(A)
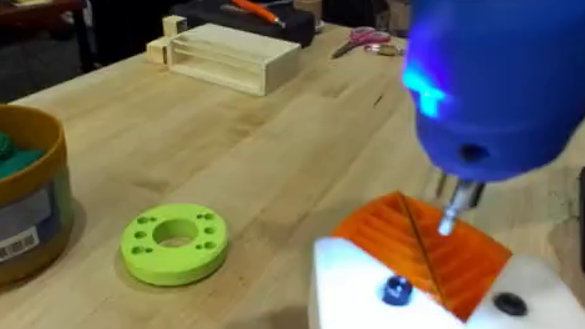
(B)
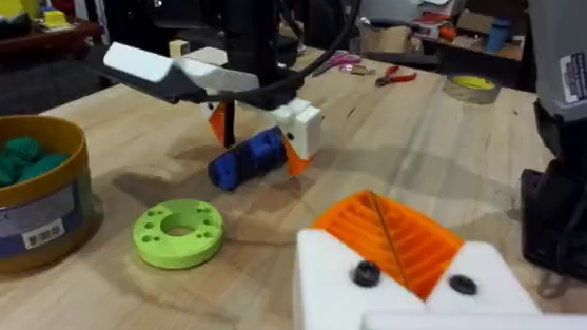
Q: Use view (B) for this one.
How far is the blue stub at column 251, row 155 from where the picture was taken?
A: 47.8 cm
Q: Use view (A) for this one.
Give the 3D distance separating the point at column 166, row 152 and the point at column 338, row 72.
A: 36.8 cm
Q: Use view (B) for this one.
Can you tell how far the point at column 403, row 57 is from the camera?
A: 119.6 cm
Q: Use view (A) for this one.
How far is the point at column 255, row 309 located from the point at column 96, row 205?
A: 20.2 cm
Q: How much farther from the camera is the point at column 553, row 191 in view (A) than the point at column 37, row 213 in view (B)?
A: 20.4 cm
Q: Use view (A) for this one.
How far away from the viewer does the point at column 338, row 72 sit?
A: 78.2 cm
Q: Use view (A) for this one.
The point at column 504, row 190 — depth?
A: 50.8 cm
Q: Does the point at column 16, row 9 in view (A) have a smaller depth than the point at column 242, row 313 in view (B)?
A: No
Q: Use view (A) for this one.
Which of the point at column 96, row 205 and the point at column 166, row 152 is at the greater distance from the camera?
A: The point at column 166, row 152
